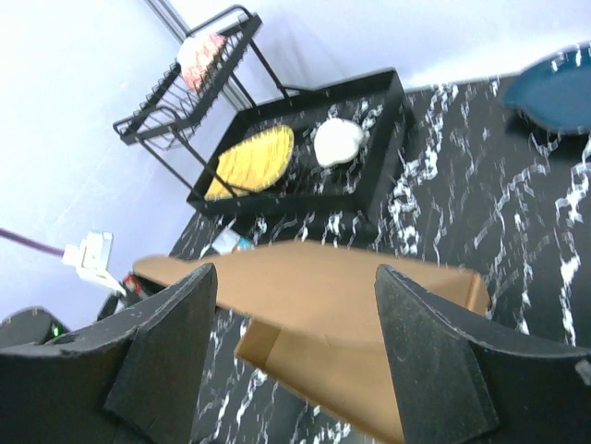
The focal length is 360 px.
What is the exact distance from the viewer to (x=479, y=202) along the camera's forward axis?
0.483 metres

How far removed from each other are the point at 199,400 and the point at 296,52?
26.70 inches

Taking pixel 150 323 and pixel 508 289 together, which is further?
pixel 508 289

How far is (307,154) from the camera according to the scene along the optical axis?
0.733 meters

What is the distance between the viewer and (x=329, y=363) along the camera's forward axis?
1.503ft

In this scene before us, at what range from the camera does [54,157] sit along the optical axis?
0.652 m

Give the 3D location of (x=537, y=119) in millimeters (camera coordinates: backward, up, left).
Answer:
(-474, 141, -317)

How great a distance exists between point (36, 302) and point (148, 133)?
375 millimetres

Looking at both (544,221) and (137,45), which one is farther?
(137,45)

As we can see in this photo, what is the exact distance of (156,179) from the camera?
80.2 cm

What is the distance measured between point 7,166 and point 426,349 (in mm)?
744

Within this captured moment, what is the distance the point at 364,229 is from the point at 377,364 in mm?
206

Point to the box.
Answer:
(369, 315)

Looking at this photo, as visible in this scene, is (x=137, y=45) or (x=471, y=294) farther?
(x=137, y=45)

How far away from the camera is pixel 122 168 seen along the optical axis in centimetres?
74.4

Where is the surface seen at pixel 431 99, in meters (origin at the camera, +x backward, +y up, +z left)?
(-0.642, 0.225, -0.236)

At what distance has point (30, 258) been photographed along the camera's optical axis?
0.634 m

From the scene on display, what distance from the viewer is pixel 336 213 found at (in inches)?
23.87
